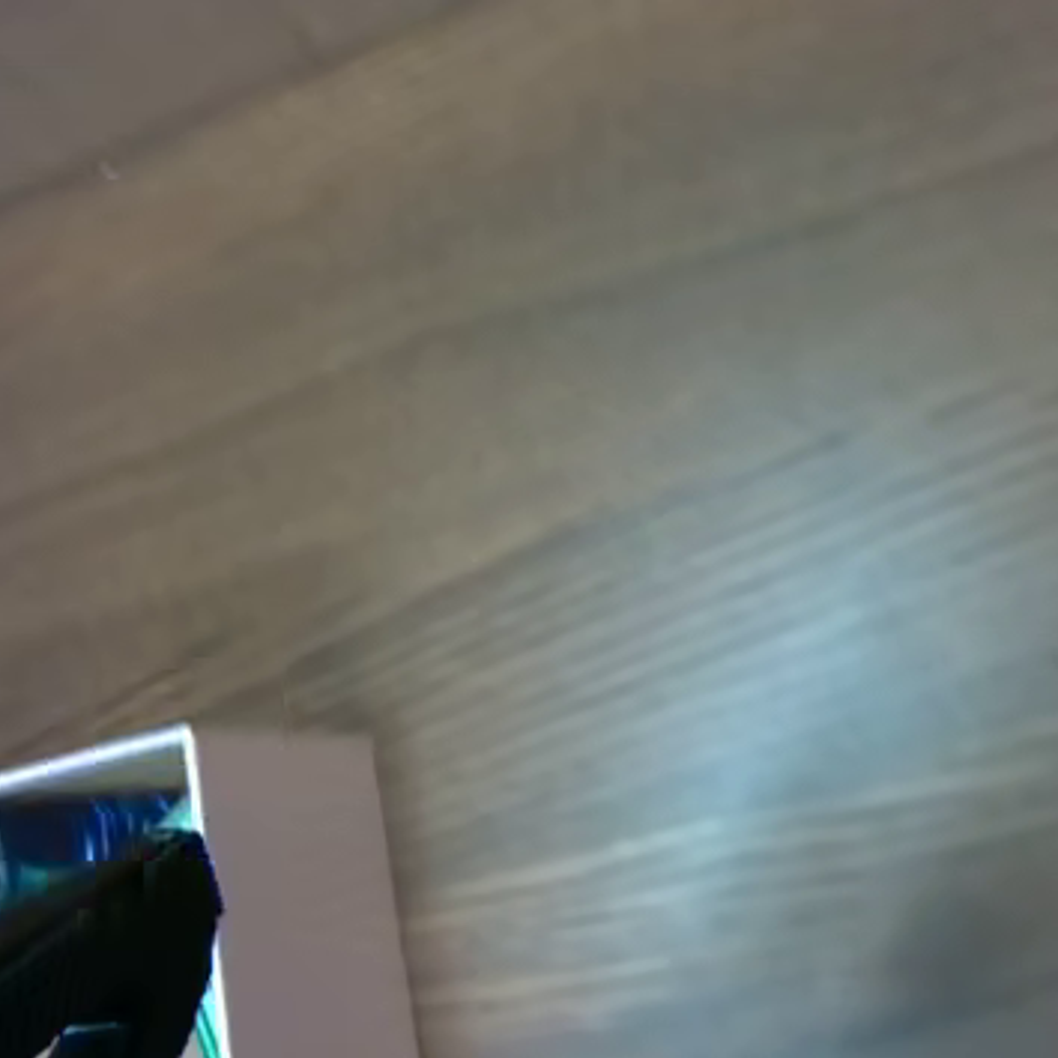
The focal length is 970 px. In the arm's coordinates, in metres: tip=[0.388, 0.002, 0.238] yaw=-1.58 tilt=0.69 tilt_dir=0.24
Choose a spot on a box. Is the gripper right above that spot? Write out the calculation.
Box: at (306, 999)
Going straight down, the gripper lands at: (805, 803)
Offset right in the image ~ -0.142 m
Offset up in the image ~ -0.056 m
Image right, in the arm's axes = (cos(yaw), sin(yaw)) = (cos(-1.58), sin(-1.58)) = (-0.009, -1.000)
Image up, in the arm's axes = (-sin(yaw), cos(yaw)) = (1.000, -0.009)
Move = offset right * image right + offset up * image up = -0.142 * (-0.009, -1.000) + (-0.056) * (1.000, -0.009) = (-0.055, 0.143) m
Target = tip + move = (0.388, 0.002) + (-0.055, 0.143) = (0.333, 0.145) m
Length of the move = sqrt((-0.055)**2 + 0.143**2) = 0.153 m
Lined up (within 0.02 m)? 0.153 >= 0.02, so no
